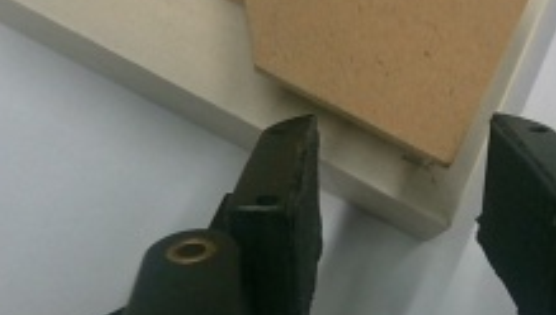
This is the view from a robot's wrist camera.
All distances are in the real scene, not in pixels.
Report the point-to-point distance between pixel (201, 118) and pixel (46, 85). 3.7 cm
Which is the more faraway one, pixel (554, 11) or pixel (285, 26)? pixel (554, 11)
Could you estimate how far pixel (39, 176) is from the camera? 12.9 cm
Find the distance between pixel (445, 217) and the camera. 11.2 cm
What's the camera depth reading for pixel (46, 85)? 13.6 cm
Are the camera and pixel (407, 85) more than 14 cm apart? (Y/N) N
